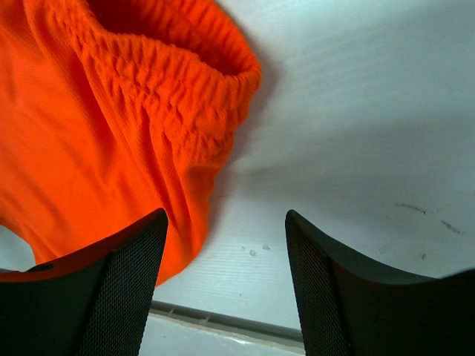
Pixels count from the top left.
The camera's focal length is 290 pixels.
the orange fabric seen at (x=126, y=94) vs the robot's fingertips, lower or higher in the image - higher
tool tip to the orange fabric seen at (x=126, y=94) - 8.4 cm
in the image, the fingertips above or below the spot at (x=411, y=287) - above
